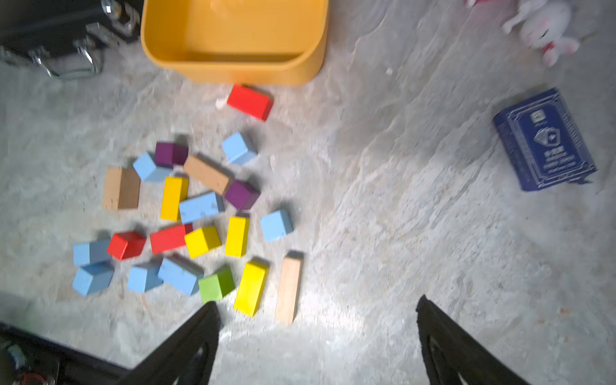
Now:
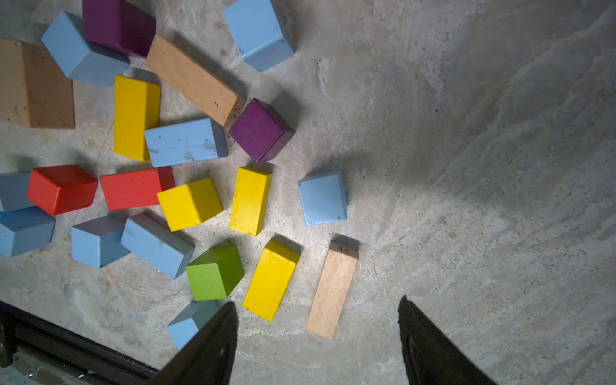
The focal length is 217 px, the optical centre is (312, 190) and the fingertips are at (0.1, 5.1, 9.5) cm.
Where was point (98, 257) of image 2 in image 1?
[144, 283]
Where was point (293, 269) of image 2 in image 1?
[264, 276]
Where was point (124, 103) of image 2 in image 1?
[169, 190]
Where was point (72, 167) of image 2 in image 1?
[132, 232]
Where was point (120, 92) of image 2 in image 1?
[167, 185]
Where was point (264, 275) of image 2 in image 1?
[246, 281]
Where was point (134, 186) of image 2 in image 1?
[169, 236]
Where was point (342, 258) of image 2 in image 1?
[291, 262]
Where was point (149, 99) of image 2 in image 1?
[183, 186]
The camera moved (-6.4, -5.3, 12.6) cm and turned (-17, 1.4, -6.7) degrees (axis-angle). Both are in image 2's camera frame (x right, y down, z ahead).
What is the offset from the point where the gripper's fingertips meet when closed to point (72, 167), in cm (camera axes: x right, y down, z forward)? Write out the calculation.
Match in image 1: (132, 232)
Lens distortion: small
Without the rotation = (132, 232) rotated by (17, -1.4, 6.7) degrees = (123, 145)
Shift in x = 123 - 72 = 51 px
Pixels from centre = 123 - 312 = -189 px
Depth = (focal length × move right - pixels from centre × move ahead) / shift = (217 × (-6.4) - (-189) × 12.6) / 51 = (-1388.8 - (-2381.4)) / 51 = 992.6 / 51 = 19.5 cm
Right of the camera ≈ -21.7 cm
Down from the camera ≈ -1.8 cm
Offset = (right, down, depth) - fingertips = (-21.7, -1.8, 19.5) - (0.1, 5.1, 9.5) = (-21.8, -6.9, 10.0) cm
Between the fingers? no
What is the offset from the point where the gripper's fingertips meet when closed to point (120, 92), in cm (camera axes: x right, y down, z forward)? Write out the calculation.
Match in image 1: (167, 185)
Lens distortion: small
Without the rotation = (167, 185) rotated by (17, -1.4, 6.7) degrees = (155, 98)
Shift in x = 155 - 120 = 35 px
Pixels from centre = 155 - 312 = -157 px
Depth = (focal length × move right - pixels from centre × move ahead) / shift = (217 × (-6.4) - (-157) × 12.6) / 35 = (-1388.8 - (-1978.2)) / 35 = 589.4 / 35 = 16.8 cm
Right of the camera ≈ -15.0 cm
Down from the camera ≈ -7.1 cm
Offset = (right, down, depth) - fingertips = (-15.0, -7.1, 16.8) - (0.1, 5.1, 9.5) = (-15.1, -12.2, 7.3) cm
Between the fingers? no
